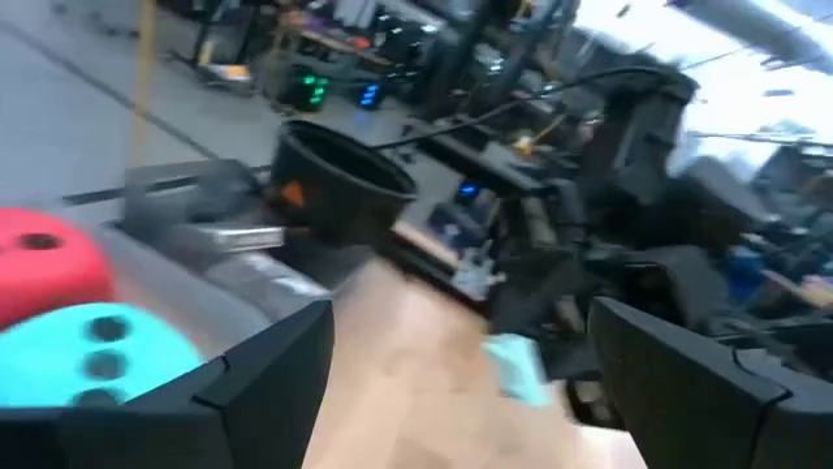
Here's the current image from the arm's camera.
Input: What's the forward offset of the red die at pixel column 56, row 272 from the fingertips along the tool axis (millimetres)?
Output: 102 millimetres
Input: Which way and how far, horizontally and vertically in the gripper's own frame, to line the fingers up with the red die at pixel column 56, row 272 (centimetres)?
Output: Left: 20.1 centimetres, then down: 3.6 centimetres
